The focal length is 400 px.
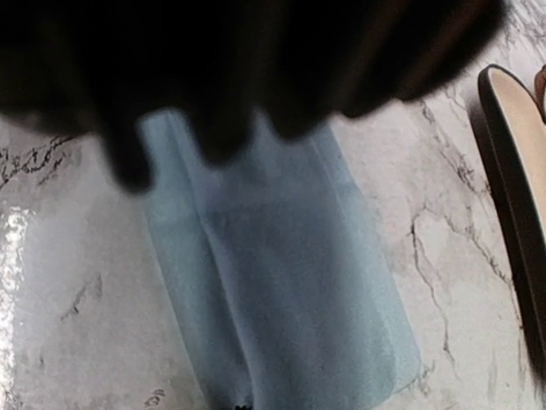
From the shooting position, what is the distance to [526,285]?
156 mm

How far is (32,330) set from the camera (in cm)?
8.5

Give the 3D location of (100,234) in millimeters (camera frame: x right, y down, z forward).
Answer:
(-47, 8, 101)

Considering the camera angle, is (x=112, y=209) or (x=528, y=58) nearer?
(x=112, y=209)

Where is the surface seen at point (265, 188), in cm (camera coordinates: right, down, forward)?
(-0.2, -0.5, 12.3)

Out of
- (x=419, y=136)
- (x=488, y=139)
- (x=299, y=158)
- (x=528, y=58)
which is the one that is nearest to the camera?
(x=299, y=158)

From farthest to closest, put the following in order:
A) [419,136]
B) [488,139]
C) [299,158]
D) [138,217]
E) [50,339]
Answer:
[488,139] > [419,136] > [299,158] > [138,217] > [50,339]

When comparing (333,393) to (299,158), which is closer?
(333,393)

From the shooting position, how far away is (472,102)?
0.620 feet

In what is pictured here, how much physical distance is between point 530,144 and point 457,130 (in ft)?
0.165

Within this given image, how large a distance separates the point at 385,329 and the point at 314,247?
3.6 centimetres

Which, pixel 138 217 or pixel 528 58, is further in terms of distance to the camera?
pixel 528 58

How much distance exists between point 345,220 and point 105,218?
0.245ft

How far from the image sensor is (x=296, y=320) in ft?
0.364

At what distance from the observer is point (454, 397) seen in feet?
0.400

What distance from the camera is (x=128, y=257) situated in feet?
0.333

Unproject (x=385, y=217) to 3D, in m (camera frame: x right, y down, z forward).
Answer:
(0.040, 0.004, 0.138)

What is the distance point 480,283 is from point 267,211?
3.70 inches

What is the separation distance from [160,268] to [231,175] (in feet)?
0.117

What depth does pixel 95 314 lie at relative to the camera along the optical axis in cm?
9.3

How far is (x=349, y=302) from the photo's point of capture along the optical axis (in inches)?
4.70

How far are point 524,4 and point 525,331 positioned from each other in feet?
1.076

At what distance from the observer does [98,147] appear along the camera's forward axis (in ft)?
0.359
